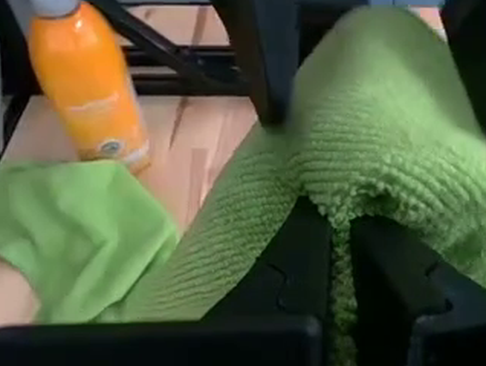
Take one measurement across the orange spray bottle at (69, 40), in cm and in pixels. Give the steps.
True size ≈ 6.7 cm
Opposite edges: (31, 55), (107, 26)
Size in pixels = √((107 − 31)² + (55 − 26)²) = 81 px
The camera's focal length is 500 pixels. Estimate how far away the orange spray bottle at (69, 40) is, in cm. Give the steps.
Distance = focal length × true size ÷ size in pixels = 500 × 6.7 ÷ 81 = 41.4 cm
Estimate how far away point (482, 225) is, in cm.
10.0
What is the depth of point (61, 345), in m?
0.03
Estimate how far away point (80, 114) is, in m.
0.46
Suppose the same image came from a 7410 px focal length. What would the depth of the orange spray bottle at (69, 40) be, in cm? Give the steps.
Distance = focal length × true size ÷ size in pixels = 7410 × 6.7 ÷ 81 = 612.9 cm
